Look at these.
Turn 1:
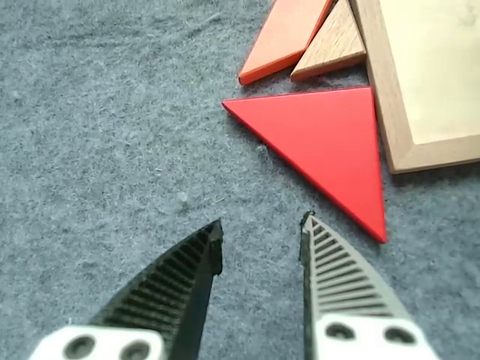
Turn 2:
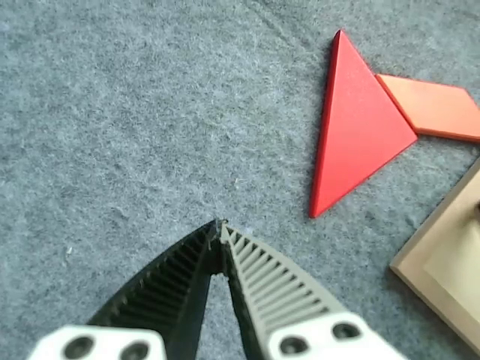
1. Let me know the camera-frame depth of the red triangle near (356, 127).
about 16.6 centimeters
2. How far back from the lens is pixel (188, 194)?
about 16.4 centimeters
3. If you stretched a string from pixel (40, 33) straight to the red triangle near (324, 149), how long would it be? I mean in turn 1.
about 18.2 centimeters
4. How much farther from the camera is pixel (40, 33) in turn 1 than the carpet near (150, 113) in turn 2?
3.6 centimeters
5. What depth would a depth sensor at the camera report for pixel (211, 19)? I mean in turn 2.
about 17.4 centimeters
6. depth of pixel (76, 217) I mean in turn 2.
about 15.9 centimeters
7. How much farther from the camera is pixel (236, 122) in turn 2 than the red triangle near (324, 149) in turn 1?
2.4 centimeters
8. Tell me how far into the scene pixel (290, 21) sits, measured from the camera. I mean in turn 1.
about 16.2 centimeters
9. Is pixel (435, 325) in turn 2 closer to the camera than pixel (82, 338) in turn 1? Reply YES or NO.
NO
